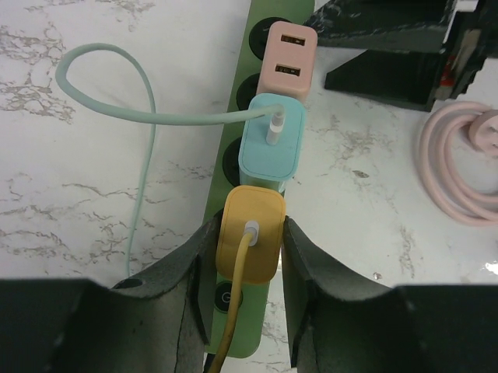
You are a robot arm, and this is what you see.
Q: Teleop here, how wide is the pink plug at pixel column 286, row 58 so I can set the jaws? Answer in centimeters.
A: 2.5 centimeters
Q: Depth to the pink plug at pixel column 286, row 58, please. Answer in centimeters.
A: 15.1 centimeters
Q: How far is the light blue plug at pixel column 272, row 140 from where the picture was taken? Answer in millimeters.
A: 137 millimeters
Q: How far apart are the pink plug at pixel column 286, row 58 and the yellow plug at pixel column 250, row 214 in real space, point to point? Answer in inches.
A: 3.1 inches
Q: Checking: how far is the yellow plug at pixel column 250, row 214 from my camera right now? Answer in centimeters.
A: 13.5 centimeters
